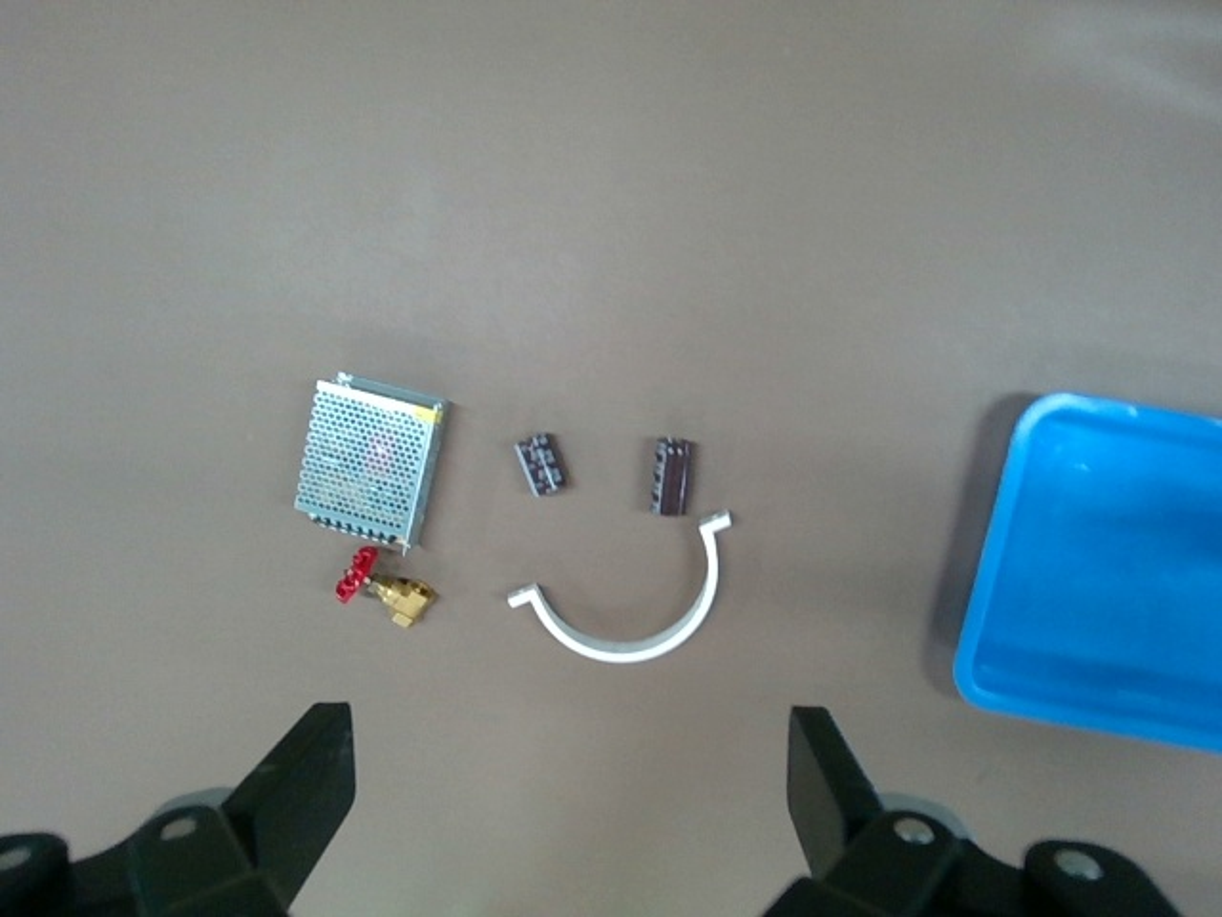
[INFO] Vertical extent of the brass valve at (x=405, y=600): 3.8 cm
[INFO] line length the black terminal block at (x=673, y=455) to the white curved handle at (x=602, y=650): 17.9 cm
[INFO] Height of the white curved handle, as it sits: 2.3 cm
